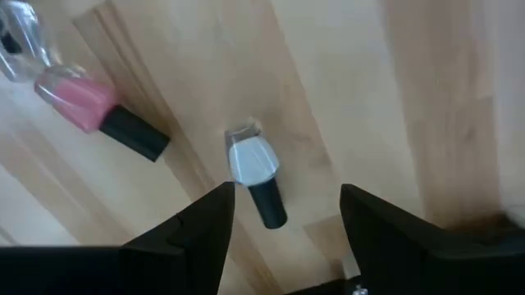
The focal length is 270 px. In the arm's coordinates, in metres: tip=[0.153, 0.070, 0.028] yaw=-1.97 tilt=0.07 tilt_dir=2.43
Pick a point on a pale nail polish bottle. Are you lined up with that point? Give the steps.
Pale nail polish bottle: pixel (256, 174)
Going straight down, the gripper lands at: (283, 150)
Offset right in the picture ≈ -0.014 m
Offset up in the picture ≈ -0.005 m
Picture right, in the arm's axes = (cos(yaw), sin(yaw)) = (cos(-1.97), sin(-1.97)) = (-0.389, -0.921)
Picture up, in the arm's axes = (-sin(yaw), cos(yaw)) = (0.921, -0.389)
Move = offset right * picture right + offset up * picture up = -0.014 * (-0.389, -0.921) + (-0.005) * (0.921, -0.389) = (0.001, 0.015) m
New position = tip + move = (0.153, 0.070) + (0.001, 0.015) = (0.154, 0.085) m
Length of the move = sqrt(0.001^2 + 0.015^2) = 0.015 m
Lined up (within 0.02 m)? 0.015 < 0.02, so yes
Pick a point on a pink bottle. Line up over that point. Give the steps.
Pink bottle: pixel (90, 111)
Going straight down, the gripper lands at: (283, 150)
Offset right in the picture ≈ -0.092 m
Offset up in the picture ≈ 0.027 m
Picture right, in the arm's axes = (cos(yaw), sin(yaw)) = (cos(-1.97), sin(-1.97)) = (-0.389, -0.921)
Picture up, in the arm's axes = (-sin(yaw), cos(yaw)) = (0.921, -0.389)
Move = offset right * picture right + offset up * picture up = -0.092 * (-0.389, -0.921) + 0.027 * (0.921, -0.389) = (0.061, 0.074) m
New position = tip + move = (0.153, 0.070) + (0.061, 0.074) = (0.214, 0.144) m
Length of the move = sqrt(0.061^2 + 0.074^2) = 0.096 m
Already lined up (within 0.02 m)? 0.096 >= 0.02, so no
